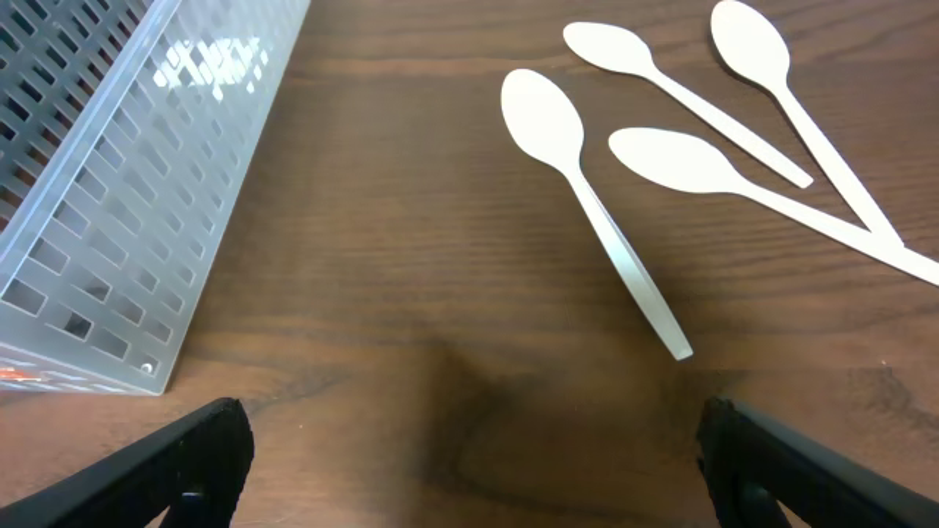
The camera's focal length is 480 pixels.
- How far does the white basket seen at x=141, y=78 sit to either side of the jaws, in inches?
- 4.8 in left
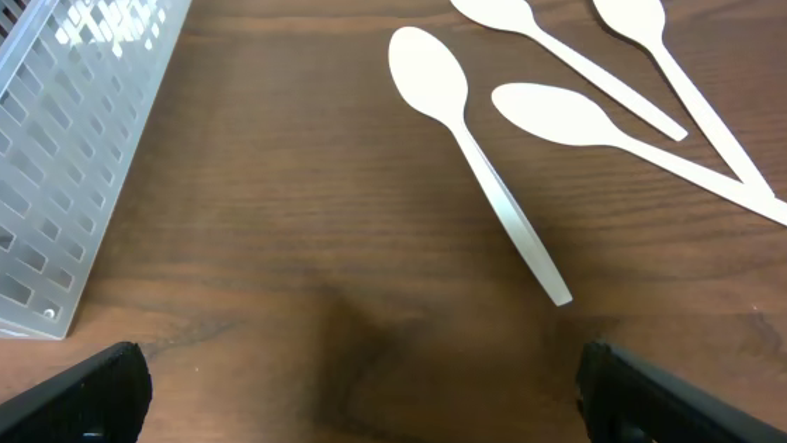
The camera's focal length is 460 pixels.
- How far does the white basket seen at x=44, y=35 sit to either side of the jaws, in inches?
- 4.8 in left
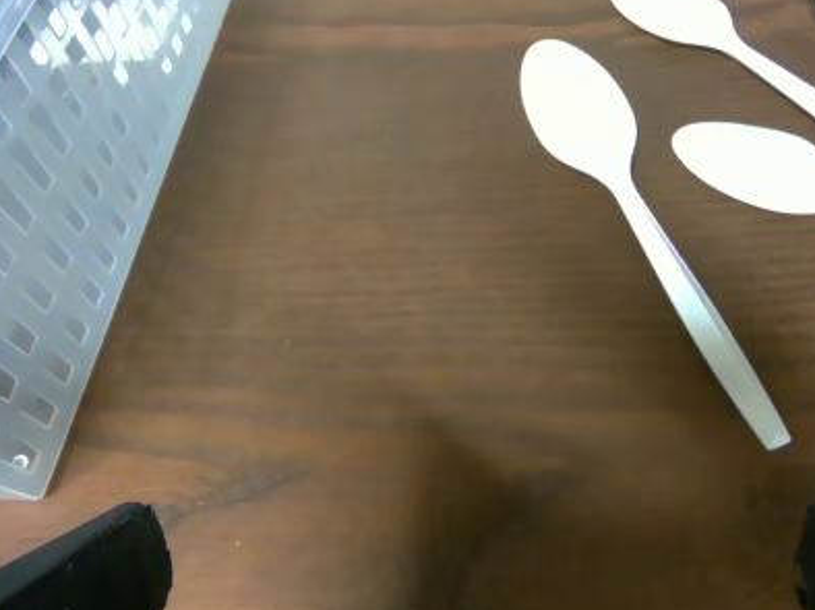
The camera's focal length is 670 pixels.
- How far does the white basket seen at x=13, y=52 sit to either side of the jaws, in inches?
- 4.8 in left
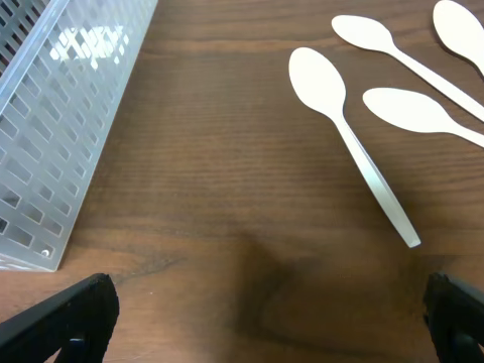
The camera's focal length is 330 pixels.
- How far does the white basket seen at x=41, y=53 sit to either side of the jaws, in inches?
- 4.8 in left
